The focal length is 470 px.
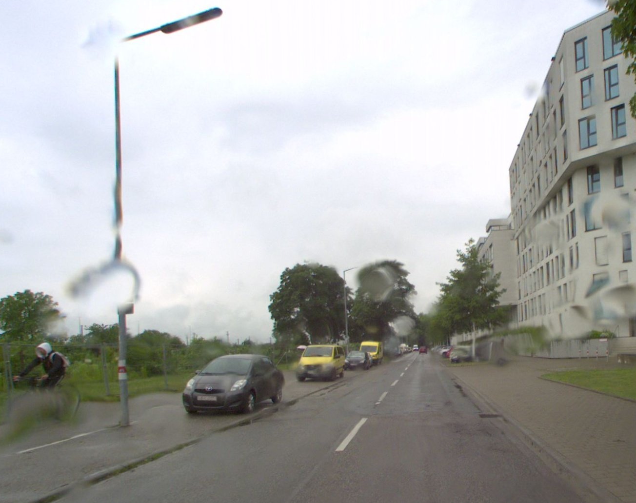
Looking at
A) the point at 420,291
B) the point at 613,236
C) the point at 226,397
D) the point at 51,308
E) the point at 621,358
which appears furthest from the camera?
the point at 51,308

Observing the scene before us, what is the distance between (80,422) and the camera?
1149 centimetres

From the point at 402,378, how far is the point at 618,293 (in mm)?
22495

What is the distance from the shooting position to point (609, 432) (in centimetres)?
621

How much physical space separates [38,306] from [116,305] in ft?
279

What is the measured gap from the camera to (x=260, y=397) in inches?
528

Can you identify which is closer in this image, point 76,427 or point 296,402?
point 76,427

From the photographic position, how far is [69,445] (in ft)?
28.2

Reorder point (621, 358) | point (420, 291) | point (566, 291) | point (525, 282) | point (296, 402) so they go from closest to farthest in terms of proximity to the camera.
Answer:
1. point (296, 402)
2. point (621, 358)
3. point (566, 291)
4. point (525, 282)
5. point (420, 291)

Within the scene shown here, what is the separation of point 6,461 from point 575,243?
130ft

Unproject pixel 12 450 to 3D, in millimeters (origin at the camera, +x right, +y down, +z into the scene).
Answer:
(-4887, 3273, 8492)

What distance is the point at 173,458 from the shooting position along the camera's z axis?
710cm

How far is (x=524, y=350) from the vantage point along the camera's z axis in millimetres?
43544

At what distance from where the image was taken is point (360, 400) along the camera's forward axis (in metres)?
12.9

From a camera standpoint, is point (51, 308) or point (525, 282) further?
point (51, 308)

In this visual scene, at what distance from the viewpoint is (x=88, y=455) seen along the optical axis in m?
7.59

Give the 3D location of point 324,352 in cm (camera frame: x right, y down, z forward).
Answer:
(46, 589, 2808)

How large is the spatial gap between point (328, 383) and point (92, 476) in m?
15.4

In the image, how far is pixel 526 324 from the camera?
55270 mm

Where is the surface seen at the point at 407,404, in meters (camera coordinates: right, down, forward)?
(2.29, 3.83, 11.58)

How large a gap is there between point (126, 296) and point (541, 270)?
46.8 m

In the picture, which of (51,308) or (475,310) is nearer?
(475,310)

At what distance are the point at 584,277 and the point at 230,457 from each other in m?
36.4
